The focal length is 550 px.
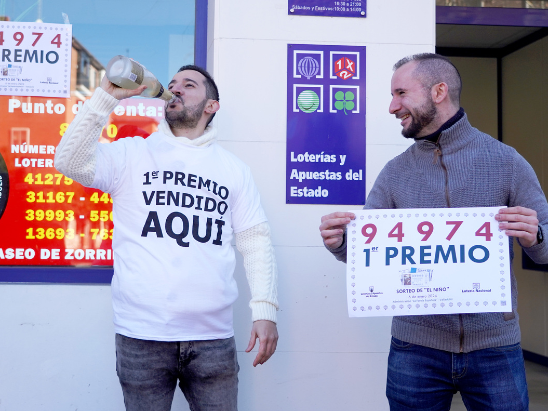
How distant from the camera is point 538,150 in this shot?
5963mm

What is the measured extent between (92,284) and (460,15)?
8.97 feet

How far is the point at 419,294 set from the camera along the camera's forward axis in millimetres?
1877

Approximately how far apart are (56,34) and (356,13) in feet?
5.61

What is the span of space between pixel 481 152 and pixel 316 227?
123cm

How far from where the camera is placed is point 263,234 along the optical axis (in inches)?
91.7

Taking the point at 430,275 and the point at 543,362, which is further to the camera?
the point at 543,362

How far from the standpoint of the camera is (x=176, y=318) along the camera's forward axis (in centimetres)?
204

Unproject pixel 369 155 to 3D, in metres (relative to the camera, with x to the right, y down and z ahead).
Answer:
(0.54, -0.28, 3.07)

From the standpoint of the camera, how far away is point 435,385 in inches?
74.4

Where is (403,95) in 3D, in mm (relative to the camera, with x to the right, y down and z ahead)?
(490, -414, 2067)

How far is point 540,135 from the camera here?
5928 mm

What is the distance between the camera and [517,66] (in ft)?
20.7

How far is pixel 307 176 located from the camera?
302cm

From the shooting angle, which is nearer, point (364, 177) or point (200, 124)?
point (200, 124)

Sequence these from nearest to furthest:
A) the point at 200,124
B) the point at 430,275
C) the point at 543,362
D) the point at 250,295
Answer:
the point at 430,275
the point at 200,124
the point at 250,295
the point at 543,362

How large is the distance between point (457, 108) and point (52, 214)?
2209 millimetres

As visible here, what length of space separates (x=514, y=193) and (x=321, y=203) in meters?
1.26

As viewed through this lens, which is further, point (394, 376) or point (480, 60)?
point (480, 60)

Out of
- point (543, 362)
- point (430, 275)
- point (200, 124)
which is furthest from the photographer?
point (543, 362)

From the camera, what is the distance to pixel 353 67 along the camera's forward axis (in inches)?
121

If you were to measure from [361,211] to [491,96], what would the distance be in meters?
5.38

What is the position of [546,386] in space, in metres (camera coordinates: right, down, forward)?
(2.41, 1.60, 4.86)
